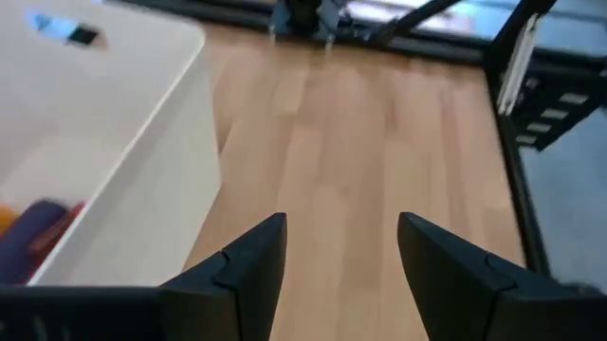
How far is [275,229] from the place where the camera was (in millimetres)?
89

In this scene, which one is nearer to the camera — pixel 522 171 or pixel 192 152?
pixel 192 152

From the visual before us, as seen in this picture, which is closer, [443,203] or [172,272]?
[172,272]

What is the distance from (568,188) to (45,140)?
1.861 m

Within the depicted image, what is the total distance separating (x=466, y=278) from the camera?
0.065 meters

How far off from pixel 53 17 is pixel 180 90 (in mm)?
157

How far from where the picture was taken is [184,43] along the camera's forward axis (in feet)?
0.826

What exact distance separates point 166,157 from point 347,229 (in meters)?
0.248

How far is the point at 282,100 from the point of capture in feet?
1.665

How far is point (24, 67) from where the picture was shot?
332mm

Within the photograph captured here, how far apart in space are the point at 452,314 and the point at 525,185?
49.2 cm

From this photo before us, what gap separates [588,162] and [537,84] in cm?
133.8

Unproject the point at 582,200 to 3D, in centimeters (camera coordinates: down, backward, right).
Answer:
(12.2, -138.6, 126.2)

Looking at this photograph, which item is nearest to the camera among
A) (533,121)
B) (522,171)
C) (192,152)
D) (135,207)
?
(135,207)

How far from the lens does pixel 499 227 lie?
1.392ft

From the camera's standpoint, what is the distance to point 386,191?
0.436 meters

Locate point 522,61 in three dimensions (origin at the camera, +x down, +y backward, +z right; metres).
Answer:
(-0.187, -0.504, 0.358)

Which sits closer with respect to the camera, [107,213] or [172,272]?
[107,213]

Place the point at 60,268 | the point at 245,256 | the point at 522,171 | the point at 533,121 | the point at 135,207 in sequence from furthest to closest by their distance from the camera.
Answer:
the point at 533,121 → the point at 522,171 → the point at 135,207 → the point at 60,268 → the point at 245,256

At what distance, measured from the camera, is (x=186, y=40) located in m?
0.249

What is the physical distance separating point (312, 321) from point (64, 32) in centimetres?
37.7

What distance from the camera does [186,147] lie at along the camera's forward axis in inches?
10.39

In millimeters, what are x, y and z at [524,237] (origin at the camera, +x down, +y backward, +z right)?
(88, -420, 301)
